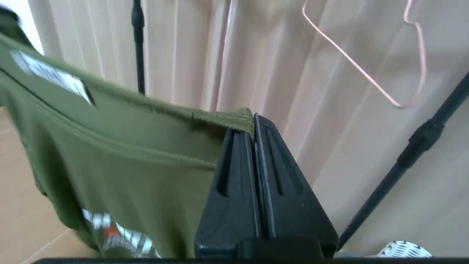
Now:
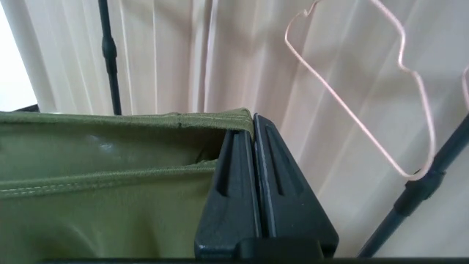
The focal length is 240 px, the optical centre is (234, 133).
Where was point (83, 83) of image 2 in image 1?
[100, 58]
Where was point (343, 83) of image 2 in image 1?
[354, 59]
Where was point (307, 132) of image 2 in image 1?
[317, 107]
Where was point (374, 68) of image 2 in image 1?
[385, 45]
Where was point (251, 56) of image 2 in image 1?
[269, 32]
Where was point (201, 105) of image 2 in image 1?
[217, 81]
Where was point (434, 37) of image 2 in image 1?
[442, 15]
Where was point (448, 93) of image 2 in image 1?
[452, 69]
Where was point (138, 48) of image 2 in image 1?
[159, 22]
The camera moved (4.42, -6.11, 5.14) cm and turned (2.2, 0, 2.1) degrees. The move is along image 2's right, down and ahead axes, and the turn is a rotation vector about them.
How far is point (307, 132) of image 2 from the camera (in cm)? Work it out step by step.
In image 1: (317, 107)
Lens distortion: small
Corrected for the turn = (317, 107) rotated by (-2.2, 0, -2.1) degrees = (316, 113)
Parallax in y = 113 - 132 = -19 px
Pixels from centre = 113 - 133 = -20 px
Depth = (focal length × move down - pixels from centre × move ahead) / parallax = (240 × (-6.11) - (-20) × 5.14) / (-19) = (-1466.4 - (-102.8)) / (-19) = -1363.6 / (-19) = 71.8 cm
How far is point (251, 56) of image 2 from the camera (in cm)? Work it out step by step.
In image 1: (269, 32)
Lens distortion: small
Corrected for the turn = (269, 32) rotated by (-2.2, 0, -2.1) degrees = (265, 41)
Parallax in y = 41 - 56 = -15 px
Pixels from centre = 41 - 133 = -92 px
Depth = (focal length × move down - pixels from centre × move ahead) / parallax = (240 × (-6.11) - (-92) × 5.14) / (-15) = (-1466.4 - (-472.88)) / (-15) = -993.52 / (-15) = 66.2 cm
